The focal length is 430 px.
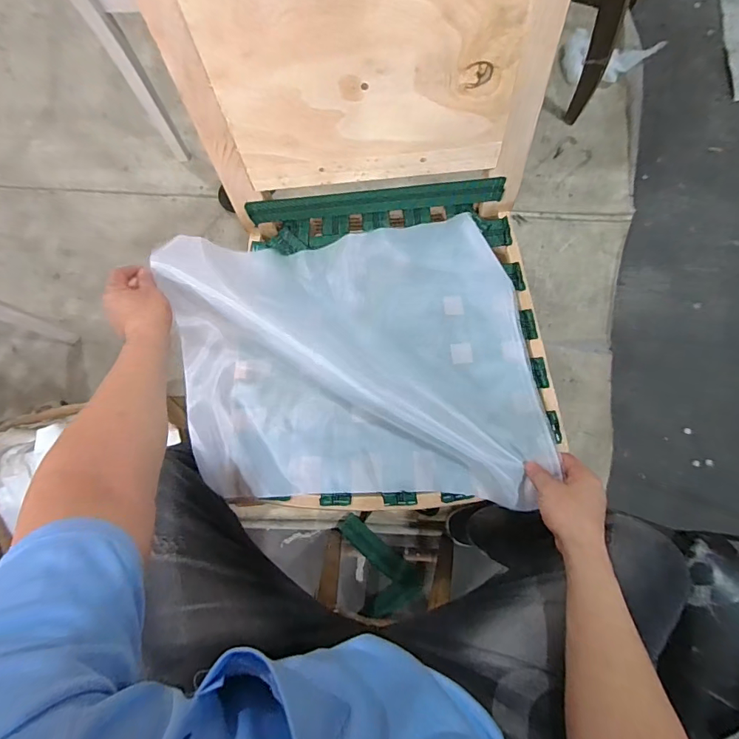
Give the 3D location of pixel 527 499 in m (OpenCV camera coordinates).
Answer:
(0.214, 0.176, 0.580)

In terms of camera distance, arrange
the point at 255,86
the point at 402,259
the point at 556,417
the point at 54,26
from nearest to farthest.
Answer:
1. the point at 255,86
2. the point at 556,417
3. the point at 402,259
4. the point at 54,26

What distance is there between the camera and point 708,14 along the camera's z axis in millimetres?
1166

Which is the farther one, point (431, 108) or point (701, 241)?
point (701, 241)

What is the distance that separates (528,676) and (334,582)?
0.37 metres

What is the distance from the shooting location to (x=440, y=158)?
1.915 feet

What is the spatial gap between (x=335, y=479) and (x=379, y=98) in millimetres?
498

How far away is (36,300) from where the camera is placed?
1.19 meters

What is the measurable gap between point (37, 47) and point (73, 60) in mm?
117

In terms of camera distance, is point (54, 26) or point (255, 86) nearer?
point (255, 86)

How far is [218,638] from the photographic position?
0.47m

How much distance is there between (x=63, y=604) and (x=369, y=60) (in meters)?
0.54

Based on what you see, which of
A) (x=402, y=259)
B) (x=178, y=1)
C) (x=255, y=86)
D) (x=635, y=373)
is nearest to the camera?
(x=178, y=1)

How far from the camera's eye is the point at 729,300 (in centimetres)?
106.8

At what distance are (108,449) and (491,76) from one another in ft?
1.83

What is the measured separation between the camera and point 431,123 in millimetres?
531

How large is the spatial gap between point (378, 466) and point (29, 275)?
120.8 centimetres

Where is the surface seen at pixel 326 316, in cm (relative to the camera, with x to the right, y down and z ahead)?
(-6.7, -8.1, 65.8)

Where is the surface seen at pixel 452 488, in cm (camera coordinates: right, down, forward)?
(11.8, 17.0, 60.9)

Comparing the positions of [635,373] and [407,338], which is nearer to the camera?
[407,338]

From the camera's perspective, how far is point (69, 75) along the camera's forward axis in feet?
4.48

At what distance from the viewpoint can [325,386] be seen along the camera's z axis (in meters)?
0.65

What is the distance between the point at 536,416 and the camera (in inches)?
23.98
